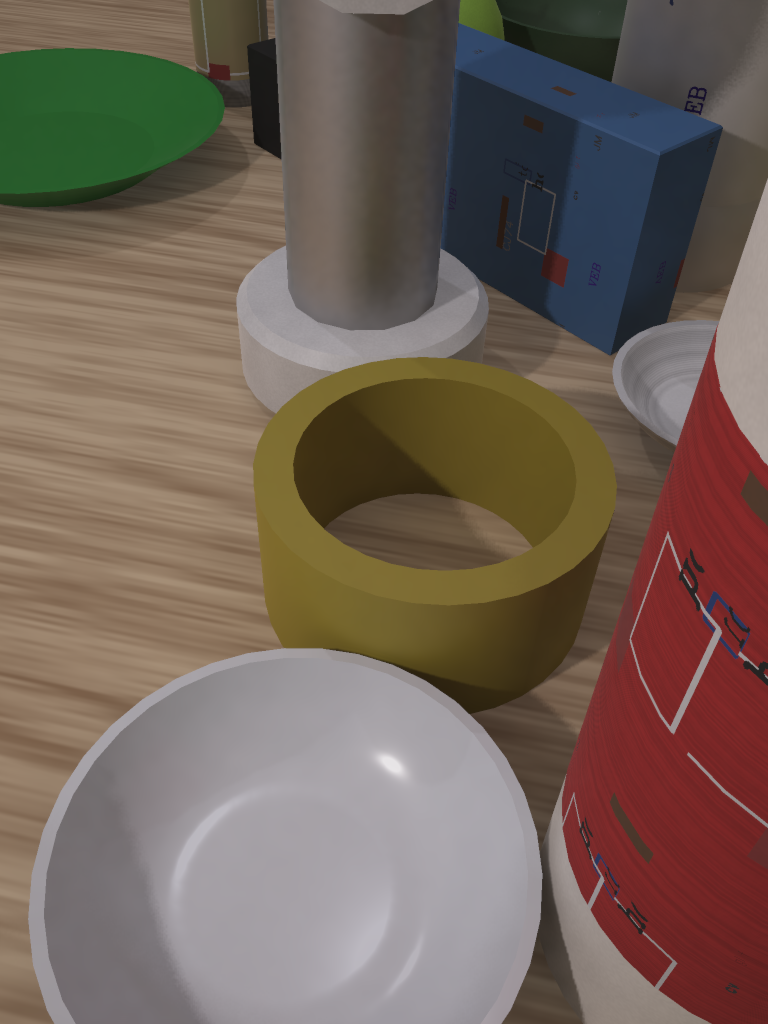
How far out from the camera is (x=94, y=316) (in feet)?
1.236

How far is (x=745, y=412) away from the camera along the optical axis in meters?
0.101

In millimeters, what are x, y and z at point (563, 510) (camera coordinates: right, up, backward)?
(51, 0, -262)

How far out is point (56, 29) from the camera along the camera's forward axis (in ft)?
1.999

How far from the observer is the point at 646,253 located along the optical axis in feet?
1.116

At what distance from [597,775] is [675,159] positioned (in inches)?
9.37

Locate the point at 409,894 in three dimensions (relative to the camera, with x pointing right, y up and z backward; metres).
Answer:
(0.006, -0.087, -0.211)

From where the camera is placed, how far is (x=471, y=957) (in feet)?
0.632

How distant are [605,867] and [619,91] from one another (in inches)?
11.43

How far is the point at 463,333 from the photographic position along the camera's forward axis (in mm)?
317

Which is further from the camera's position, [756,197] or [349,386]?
[756,197]

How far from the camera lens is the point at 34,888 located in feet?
0.619

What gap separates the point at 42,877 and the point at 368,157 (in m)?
0.208

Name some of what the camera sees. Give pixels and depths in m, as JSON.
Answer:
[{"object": "box", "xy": [570, 189], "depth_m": 0.344}, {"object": "bowl", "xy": [288, 856], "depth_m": 0.216}]

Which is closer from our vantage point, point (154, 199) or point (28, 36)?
point (154, 199)

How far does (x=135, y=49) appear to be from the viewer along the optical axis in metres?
0.588

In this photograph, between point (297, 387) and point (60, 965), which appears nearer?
point (60, 965)

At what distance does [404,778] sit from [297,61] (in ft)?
0.650
